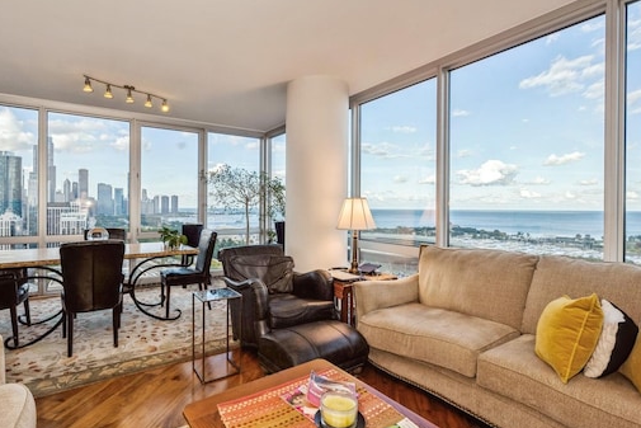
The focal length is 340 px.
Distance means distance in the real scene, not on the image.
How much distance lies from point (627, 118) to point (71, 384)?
14.1 ft

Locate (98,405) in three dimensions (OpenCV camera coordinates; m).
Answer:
(-1.41, 1.21, 2.03)

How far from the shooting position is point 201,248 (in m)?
3.91

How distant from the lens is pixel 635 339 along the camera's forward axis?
1.64 meters

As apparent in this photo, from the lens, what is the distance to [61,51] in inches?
117

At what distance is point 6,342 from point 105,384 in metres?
1.43

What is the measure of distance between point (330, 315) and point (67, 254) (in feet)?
7.13

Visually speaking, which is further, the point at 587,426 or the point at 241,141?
the point at 241,141

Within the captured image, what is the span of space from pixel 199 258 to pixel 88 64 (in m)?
2.33

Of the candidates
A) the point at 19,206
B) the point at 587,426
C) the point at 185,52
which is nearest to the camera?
the point at 587,426

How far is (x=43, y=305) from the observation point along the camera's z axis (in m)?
4.00

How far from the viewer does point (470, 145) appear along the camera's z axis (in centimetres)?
340

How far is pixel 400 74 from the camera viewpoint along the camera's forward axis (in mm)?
3800

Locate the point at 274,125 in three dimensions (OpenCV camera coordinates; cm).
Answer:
(-82, -155, 584)

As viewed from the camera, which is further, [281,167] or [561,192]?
[281,167]

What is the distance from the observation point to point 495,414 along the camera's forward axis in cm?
187

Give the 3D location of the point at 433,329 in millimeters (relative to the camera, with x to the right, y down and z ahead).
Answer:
(705, 732, 2188)

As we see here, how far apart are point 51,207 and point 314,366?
4.70 metres

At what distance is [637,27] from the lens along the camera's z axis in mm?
2479

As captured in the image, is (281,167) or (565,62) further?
(281,167)

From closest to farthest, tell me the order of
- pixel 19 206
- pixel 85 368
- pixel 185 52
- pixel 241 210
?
1. pixel 85 368
2. pixel 185 52
3. pixel 19 206
4. pixel 241 210

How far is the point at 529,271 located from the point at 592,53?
1697 millimetres

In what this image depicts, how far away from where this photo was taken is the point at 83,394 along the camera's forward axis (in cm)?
214
